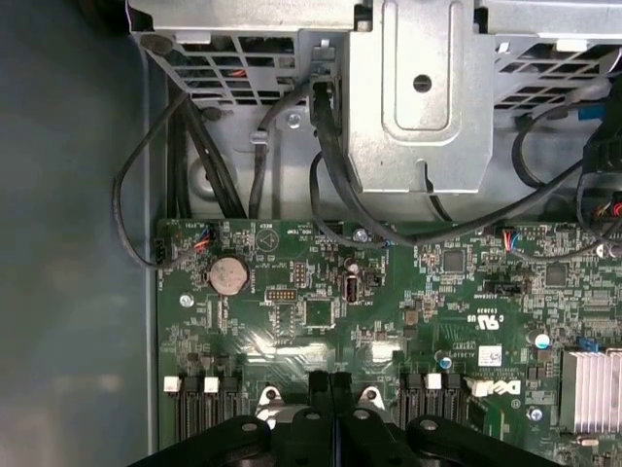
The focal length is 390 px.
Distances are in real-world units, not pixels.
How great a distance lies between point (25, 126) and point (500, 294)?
0.223m

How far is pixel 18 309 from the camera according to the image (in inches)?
4.36

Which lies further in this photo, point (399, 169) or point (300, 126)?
point (300, 126)

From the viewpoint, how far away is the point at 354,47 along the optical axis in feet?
0.411

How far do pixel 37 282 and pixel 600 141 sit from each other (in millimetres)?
216

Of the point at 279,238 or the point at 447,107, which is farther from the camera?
the point at 279,238

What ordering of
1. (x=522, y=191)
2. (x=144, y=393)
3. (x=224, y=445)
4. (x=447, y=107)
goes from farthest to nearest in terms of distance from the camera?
(x=522, y=191) > (x=144, y=393) > (x=447, y=107) > (x=224, y=445)

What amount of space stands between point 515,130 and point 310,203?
0.418ft

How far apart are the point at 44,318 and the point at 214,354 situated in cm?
10.3

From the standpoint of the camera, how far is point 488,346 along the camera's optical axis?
0.213 m

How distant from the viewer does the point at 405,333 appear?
0.211 m

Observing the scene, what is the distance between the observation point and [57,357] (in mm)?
129

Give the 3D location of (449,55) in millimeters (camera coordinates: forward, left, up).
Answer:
(126, -46, 60)

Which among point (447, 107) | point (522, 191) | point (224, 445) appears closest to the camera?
point (224, 445)

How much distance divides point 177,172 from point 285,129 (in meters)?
0.066

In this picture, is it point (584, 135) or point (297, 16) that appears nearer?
point (297, 16)

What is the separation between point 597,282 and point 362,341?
135 mm

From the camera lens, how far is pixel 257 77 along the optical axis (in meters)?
0.170

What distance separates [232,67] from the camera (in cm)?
15.9

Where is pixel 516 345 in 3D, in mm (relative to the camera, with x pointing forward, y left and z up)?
(214, -116, -60)

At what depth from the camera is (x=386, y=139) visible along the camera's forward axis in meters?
0.126

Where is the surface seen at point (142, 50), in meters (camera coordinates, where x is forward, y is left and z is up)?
(0.191, 0.083, 0.094)

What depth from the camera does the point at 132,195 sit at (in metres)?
0.185
